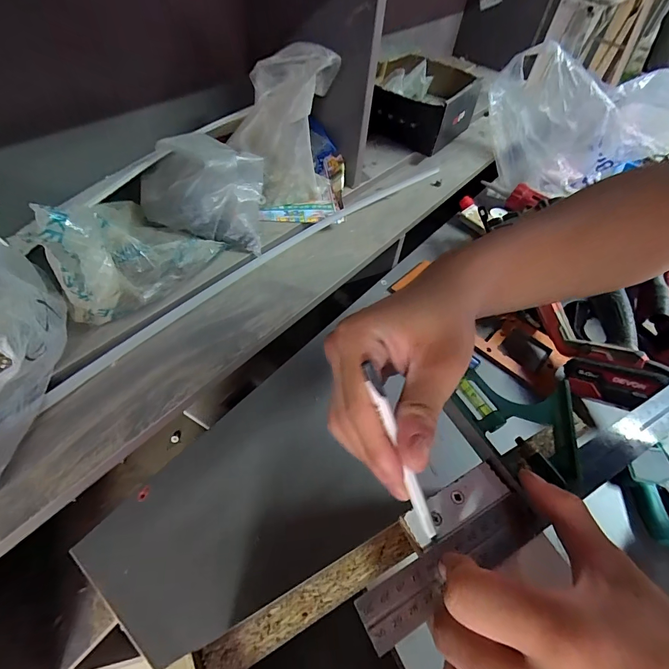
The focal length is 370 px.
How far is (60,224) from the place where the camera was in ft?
1.064

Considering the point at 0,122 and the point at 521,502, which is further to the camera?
the point at 0,122

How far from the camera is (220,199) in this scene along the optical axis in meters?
0.474

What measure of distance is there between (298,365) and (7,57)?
508 millimetres

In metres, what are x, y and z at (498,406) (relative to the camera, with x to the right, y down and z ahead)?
(0.119, 0.052, 0.267)

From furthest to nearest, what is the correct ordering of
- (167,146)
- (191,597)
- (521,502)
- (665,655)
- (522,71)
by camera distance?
(522,71) → (167,146) → (191,597) → (521,502) → (665,655)

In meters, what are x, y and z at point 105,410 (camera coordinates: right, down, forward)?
(-0.242, 0.080, 0.389)

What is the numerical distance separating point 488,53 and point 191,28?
100.1 centimetres

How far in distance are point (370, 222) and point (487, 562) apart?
52.9cm

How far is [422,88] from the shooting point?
0.826m

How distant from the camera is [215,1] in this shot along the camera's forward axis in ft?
1.337

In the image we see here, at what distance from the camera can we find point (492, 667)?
0.512 ft

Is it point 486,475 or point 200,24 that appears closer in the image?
point 486,475

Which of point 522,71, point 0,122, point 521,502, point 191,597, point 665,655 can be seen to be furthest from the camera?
point 522,71

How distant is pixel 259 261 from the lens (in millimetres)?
526

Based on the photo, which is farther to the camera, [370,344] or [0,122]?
[0,122]

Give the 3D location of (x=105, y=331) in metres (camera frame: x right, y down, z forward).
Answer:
(-0.264, -0.004, 0.424)

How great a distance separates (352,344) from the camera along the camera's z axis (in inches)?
7.83

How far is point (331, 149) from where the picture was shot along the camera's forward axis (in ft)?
2.019

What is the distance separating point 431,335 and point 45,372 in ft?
1.280

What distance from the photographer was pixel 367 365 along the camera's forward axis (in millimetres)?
184

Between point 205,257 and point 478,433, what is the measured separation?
403 millimetres

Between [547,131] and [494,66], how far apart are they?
1.740 feet
